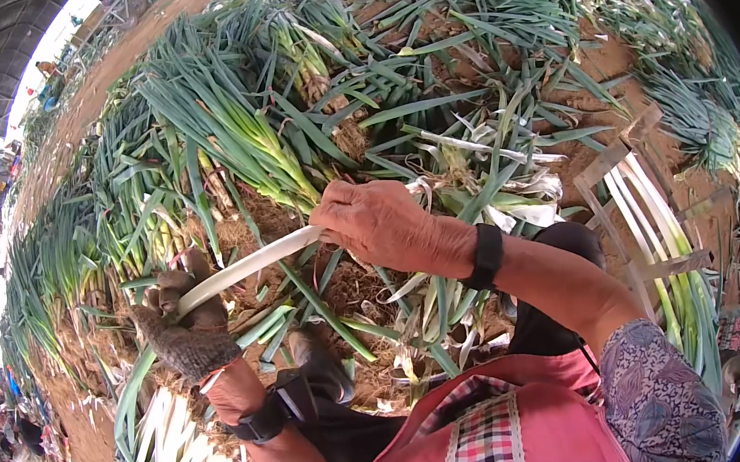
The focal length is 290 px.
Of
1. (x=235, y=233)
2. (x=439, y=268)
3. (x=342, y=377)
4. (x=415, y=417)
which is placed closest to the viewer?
(x=439, y=268)

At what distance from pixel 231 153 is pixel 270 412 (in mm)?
713

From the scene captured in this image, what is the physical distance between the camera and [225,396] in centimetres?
21.1

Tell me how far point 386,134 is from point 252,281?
59.1 centimetres

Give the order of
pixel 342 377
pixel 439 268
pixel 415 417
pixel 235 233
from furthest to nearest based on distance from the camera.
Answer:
pixel 235 233
pixel 342 377
pixel 415 417
pixel 439 268

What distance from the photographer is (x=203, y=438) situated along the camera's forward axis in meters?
0.624

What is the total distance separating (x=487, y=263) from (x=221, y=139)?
766 mm

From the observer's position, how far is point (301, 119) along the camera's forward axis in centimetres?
72.8

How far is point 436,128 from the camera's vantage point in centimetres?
77.0

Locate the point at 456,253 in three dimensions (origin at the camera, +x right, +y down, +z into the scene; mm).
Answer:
(75, 19, 240)

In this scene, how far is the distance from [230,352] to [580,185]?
71.4 cm

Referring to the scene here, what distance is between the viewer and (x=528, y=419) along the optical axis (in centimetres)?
19.4

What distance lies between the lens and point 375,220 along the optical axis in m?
0.237

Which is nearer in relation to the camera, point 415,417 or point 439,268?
point 439,268

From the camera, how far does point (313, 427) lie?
0.843 ft

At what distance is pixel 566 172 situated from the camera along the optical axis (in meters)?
0.700

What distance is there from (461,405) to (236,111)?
2.778 ft

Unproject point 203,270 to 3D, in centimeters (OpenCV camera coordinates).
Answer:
(-17.0, 3.9, 25.7)

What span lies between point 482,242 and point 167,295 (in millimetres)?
304

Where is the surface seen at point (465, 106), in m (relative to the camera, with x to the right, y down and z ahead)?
(0.311, -0.398, 0.823)

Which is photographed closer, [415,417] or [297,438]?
[297,438]

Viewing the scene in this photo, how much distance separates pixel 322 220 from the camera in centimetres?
26.1
